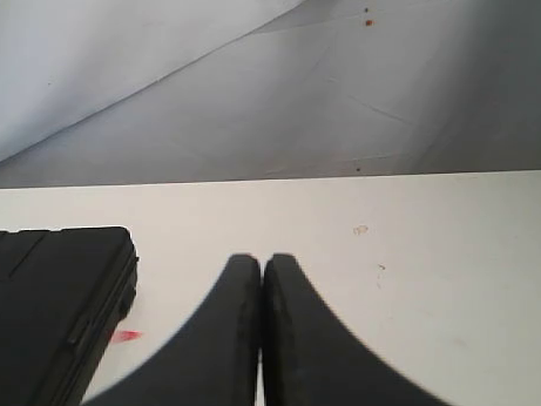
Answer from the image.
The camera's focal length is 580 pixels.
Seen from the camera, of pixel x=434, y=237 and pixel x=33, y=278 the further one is pixel x=434, y=237.
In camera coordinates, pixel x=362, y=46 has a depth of 869 millimetres.
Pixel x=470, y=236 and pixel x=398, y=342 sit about 173 millimetres from each other.
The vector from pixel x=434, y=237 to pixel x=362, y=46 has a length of 403 millimetres.
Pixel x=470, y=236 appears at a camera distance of 571 millimetres.
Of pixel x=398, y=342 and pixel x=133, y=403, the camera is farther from pixel x=398, y=342.
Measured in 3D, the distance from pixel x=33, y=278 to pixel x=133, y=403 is 422 millimetres.
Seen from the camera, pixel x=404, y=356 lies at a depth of 433 millimetres.
